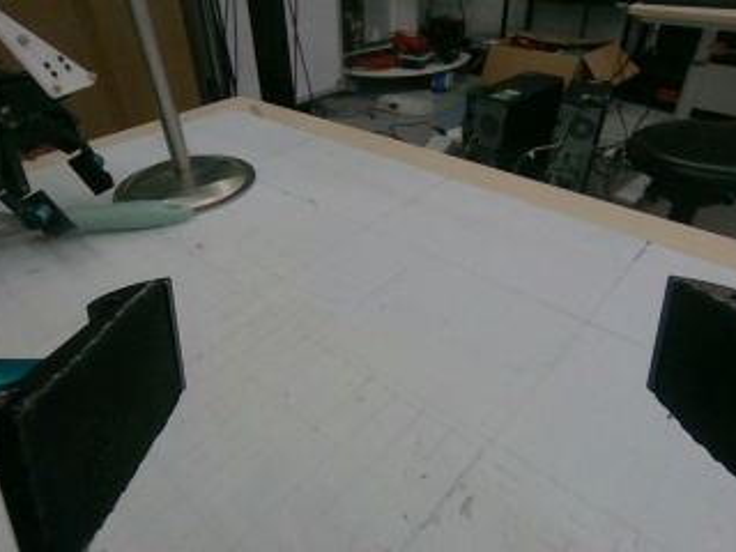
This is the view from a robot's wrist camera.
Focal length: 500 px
A string stretched from point (339, 111) to the handle seen at (132, 215) would measure 92.0 inches.
When the handle seen at (132, 215) and point (626, 394) are compared by camera distance, the farther is the handle seen at (132, 215).
Looking through the camera, point (339, 111) is about 103.8 inches away.
Point (702, 159) and point (247, 56) differ in depth, and the closer of them is point (702, 159).
The distance from the camera to point (606, 313) is 13.4 inches.
Seen from the camera, point (111, 217) lies at a depth of 17.5 inches.
Looking through the camera, point (525, 24) is about 121.8 inches away.
